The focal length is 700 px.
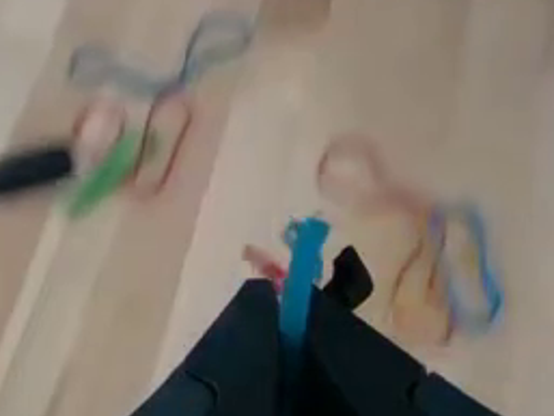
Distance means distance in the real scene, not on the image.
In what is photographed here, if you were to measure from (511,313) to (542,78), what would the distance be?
0.157 metres

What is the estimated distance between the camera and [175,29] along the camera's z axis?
484mm

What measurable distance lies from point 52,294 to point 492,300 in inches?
9.98

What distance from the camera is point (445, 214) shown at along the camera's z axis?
0.428m

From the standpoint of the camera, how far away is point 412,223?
1.396ft

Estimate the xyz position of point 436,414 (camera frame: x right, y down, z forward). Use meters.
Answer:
(0.014, 0.019, 0.067)

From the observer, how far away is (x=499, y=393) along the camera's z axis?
1.271 feet

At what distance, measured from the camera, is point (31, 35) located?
48.4 centimetres

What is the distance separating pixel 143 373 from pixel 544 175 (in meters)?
0.263

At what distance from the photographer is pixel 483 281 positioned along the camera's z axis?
41.2 centimetres

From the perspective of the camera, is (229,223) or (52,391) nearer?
(52,391)

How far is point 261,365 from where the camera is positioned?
76 mm

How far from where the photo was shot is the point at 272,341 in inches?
3.28

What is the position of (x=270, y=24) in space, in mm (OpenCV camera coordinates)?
(-6, -127, 483)

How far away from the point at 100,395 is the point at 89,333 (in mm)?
37

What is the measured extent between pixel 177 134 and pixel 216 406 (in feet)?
1.297

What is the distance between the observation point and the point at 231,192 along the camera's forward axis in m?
0.434

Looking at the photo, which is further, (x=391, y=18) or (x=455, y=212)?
(x=391, y=18)

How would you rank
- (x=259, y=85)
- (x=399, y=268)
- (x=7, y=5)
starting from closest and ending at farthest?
(x=399, y=268), (x=259, y=85), (x=7, y=5)

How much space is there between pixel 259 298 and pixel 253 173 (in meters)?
0.344

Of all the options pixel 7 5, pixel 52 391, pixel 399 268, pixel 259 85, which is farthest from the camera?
pixel 7 5

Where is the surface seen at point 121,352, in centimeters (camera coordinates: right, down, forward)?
(-9.0, 8.3, 39.6)

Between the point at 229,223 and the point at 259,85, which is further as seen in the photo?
the point at 259,85
